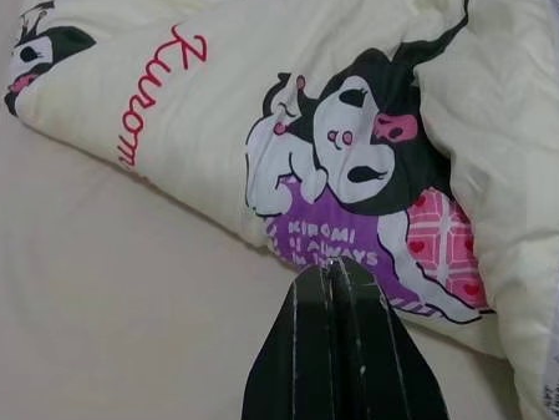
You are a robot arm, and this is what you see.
[request] Would you say the point at (21, 391) or the point at (452, 208) is farther from the camera?
[reply] the point at (21, 391)
[request] Would you say the point at (158, 323) or the point at (408, 196) is farther from the camera?
[reply] the point at (158, 323)
[request] Would you say the point at (420, 136) or the point at (159, 95) is farther from the camera?
[reply] the point at (159, 95)
[request] Find the distance between the point at (270, 273) and the camera. Answer in centimeters. Roughly is fine.
[reply] ~42 cm
[request] Please give distance of the point at (158, 323) from the point at (159, 95). Answer in centimeters. Roughly is fine.
[reply] ~19 cm
